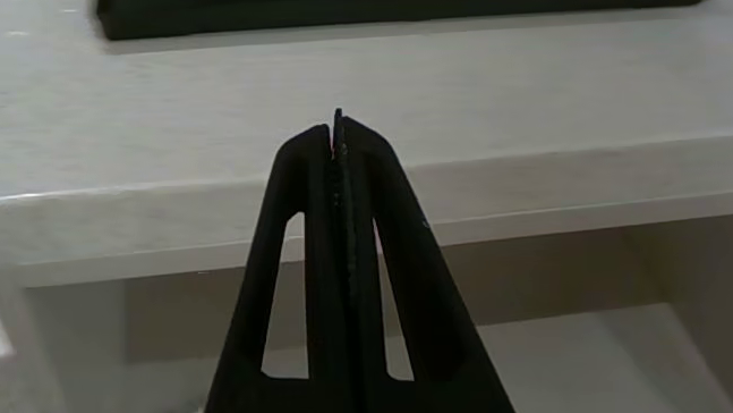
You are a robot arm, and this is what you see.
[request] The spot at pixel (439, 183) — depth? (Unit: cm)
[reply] 33.3 centimeters
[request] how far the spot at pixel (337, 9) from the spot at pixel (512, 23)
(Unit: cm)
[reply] 9.8 centimeters
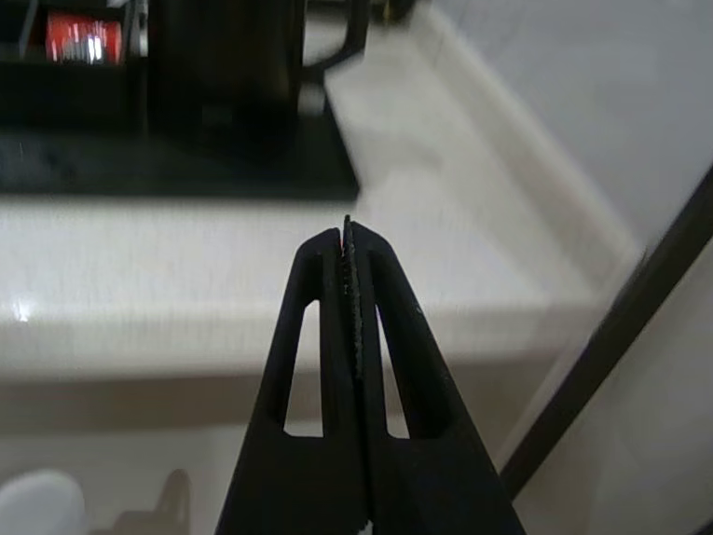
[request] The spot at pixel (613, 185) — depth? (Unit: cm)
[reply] 46.7 centimeters
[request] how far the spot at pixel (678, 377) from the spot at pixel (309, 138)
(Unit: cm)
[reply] 34.2 centimeters
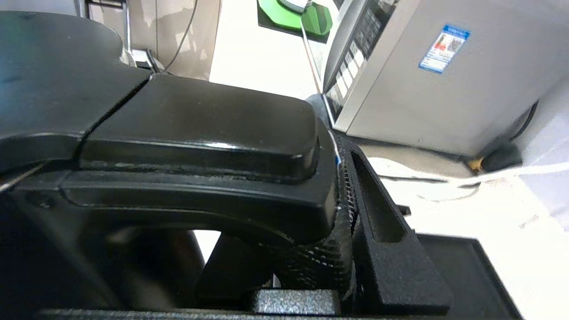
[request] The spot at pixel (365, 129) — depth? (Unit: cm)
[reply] 52.2 centimeters
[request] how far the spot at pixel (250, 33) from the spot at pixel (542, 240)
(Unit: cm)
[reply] 77.0 centimeters
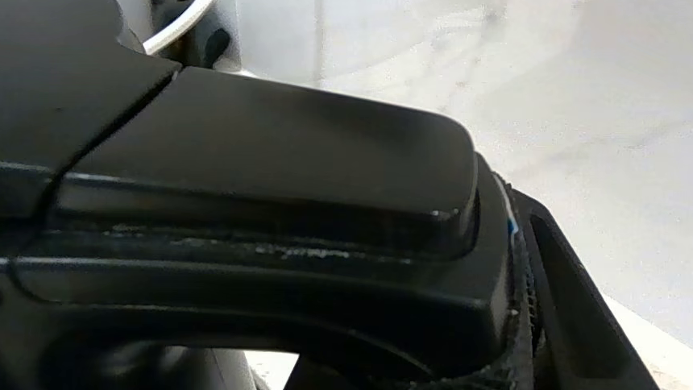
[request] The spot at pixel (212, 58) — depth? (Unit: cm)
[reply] 48.2 centimeters
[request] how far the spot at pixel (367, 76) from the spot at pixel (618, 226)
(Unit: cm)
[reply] 19.1 centimeters
